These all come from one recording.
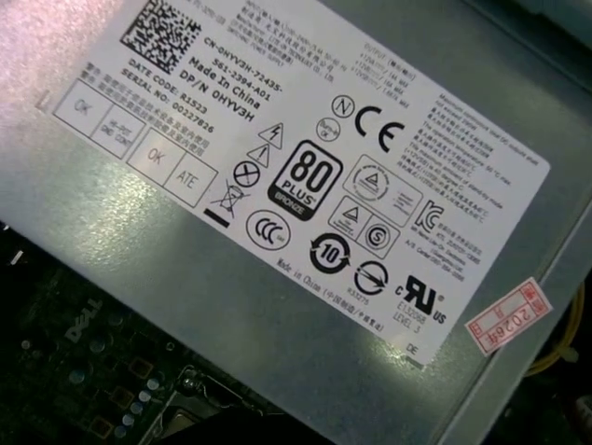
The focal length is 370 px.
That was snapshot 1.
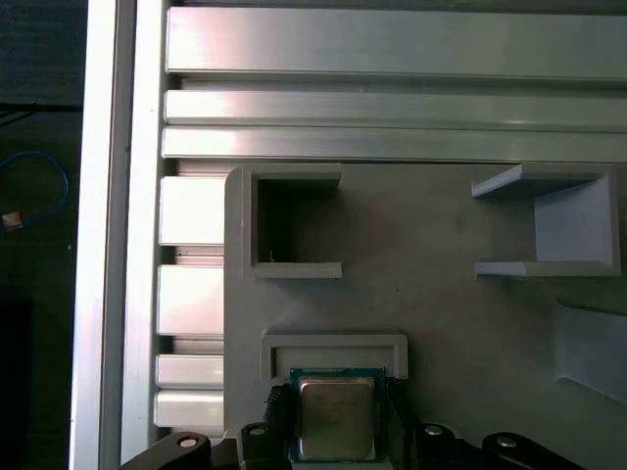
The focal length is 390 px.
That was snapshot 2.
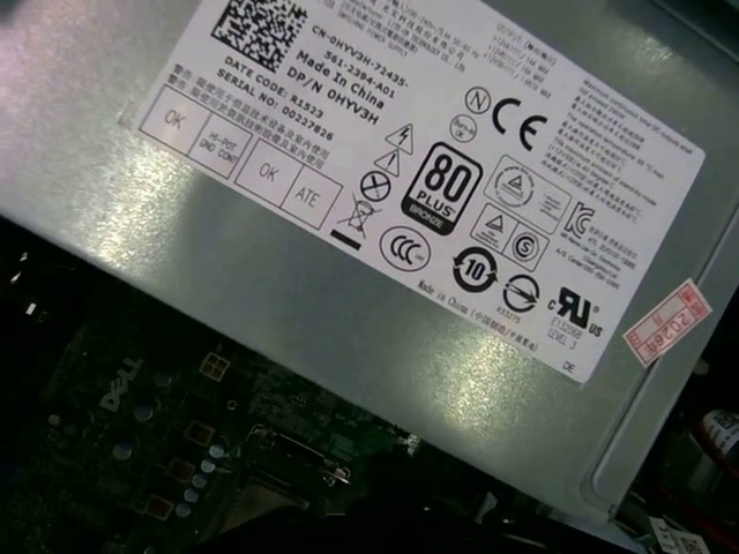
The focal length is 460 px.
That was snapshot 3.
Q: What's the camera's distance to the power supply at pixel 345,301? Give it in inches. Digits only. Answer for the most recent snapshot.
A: 2.7
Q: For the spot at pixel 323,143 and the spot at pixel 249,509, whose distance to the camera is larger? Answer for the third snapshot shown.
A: spot at pixel 249,509
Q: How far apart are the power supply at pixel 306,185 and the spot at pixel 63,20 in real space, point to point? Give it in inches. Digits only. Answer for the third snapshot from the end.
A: 1.9
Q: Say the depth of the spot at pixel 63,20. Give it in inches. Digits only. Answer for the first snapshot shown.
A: 2.4
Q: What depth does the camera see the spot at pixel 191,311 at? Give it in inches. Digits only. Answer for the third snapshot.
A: 2.6
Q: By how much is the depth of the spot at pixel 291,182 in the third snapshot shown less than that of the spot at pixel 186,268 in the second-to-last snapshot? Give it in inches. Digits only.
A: 4.2
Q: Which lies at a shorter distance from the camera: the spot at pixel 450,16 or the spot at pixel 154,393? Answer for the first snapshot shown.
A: spot at pixel 450,16
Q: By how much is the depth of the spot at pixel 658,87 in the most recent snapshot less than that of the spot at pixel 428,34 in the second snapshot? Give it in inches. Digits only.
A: 4.2
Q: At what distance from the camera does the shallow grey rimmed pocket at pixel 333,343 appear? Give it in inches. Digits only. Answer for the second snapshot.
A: 6.1
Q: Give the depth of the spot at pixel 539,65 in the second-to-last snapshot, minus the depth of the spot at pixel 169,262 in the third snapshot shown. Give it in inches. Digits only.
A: 4.5
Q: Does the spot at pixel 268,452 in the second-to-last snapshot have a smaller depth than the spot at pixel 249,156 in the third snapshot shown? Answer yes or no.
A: No.
